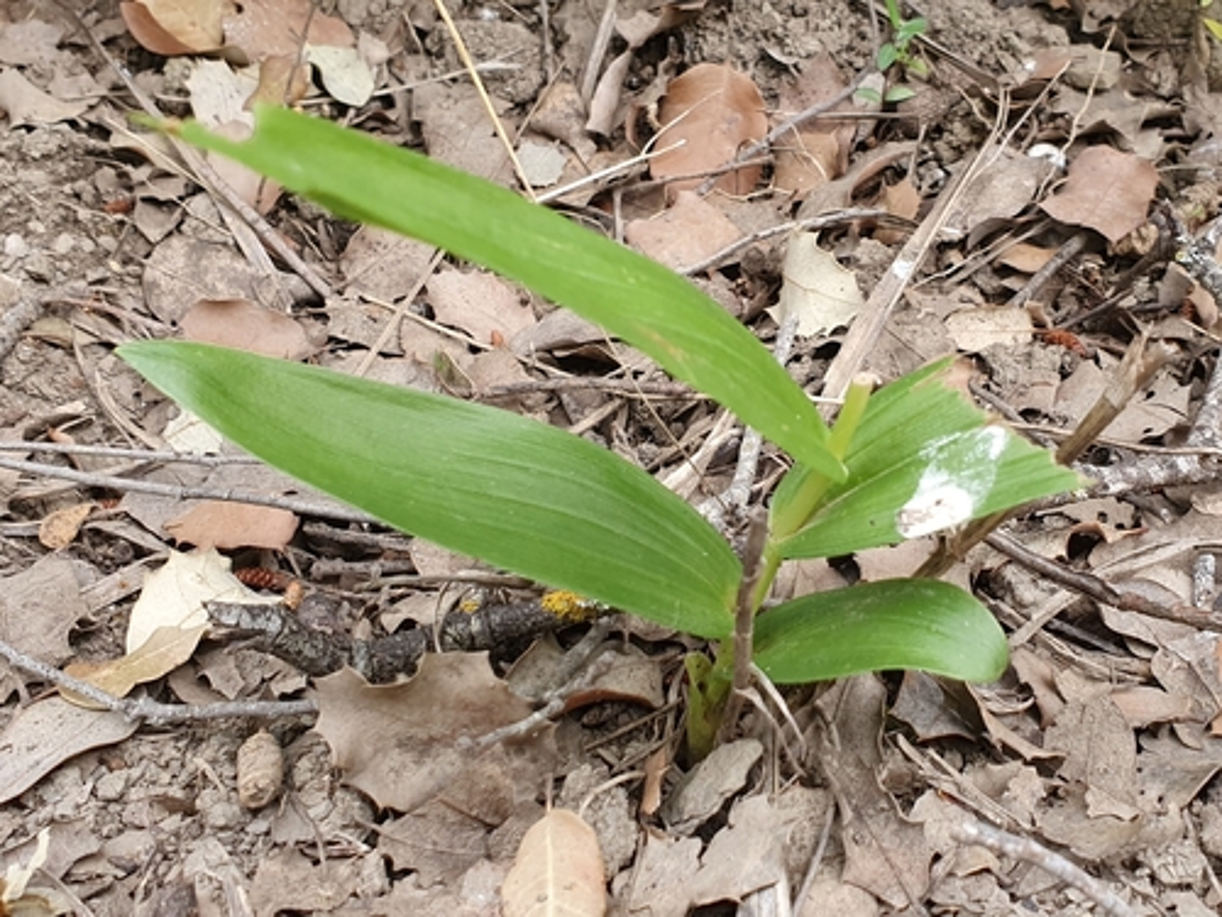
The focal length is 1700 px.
> Need the green plant near (597, 490)'s length. Tell me briefly.
Roughly 19.4 cm at its longest.
> Quick check: the dead leaf near (421, 727) wider than 6 cm? Write 1 for yes and 0 for no.
0
> I'd like to know which is nearer the camera: the twig near (744, 619) or the dead leaf near (421, 727). Answer in a sentence.
The nearer one is the twig.
> how far is the twig near (744, 619) from the dead leaf near (421, 727) in real life
Tell me briefly.
About 9.4 cm.
